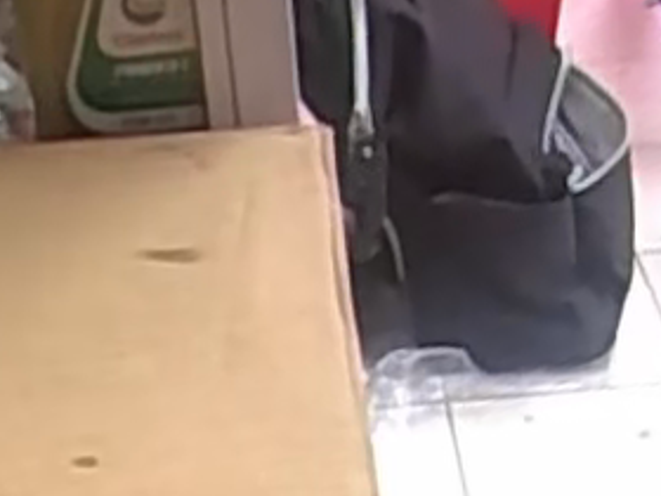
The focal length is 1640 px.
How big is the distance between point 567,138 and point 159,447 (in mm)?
949

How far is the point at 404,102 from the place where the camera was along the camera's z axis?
4.088 ft

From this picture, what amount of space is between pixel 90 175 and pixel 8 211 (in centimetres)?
4.0

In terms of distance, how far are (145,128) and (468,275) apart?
634 millimetres

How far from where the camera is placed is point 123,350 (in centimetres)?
60.7

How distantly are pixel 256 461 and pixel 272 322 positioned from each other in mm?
85

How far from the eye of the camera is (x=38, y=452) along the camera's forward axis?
0.56 m

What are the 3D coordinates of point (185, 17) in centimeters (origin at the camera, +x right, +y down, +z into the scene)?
(-6.5, -10.3, 74.6)

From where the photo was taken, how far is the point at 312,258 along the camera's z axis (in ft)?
2.12

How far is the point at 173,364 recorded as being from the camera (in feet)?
1.96

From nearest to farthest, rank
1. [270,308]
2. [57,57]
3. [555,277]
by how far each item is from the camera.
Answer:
[270,308]
[57,57]
[555,277]

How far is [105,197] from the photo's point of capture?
27.79 inches

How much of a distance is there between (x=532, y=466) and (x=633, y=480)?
3.17 inches

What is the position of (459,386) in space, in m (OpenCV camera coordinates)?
(0.107, 0.115, 1.353)

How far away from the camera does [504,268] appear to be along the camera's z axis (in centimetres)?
136.1

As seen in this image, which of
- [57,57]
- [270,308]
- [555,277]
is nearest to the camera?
[270,308]

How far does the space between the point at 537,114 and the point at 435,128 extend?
0.18 m

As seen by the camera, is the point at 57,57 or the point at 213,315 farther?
the point at 57,57

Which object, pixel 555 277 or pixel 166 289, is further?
pixel 555 277

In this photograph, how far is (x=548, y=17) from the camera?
161.7 cm

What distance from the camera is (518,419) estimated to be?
135.1 cm

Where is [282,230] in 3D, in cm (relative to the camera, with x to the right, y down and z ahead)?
(-2.0, -0.7, 67.1)
